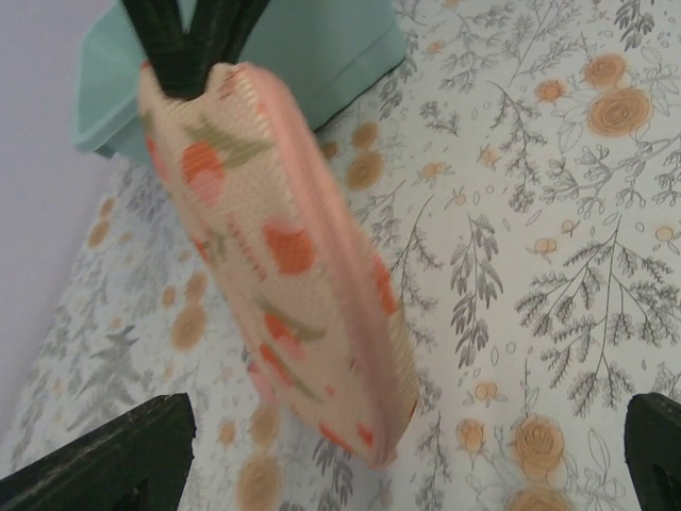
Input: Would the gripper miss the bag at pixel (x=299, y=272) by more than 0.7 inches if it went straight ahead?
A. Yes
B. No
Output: A. Yes
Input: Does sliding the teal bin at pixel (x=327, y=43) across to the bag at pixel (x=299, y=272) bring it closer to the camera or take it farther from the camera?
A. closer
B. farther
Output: A. closer
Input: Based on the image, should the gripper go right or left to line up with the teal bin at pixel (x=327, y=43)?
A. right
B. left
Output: B. left
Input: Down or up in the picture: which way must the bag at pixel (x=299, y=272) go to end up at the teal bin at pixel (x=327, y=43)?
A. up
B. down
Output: A. up
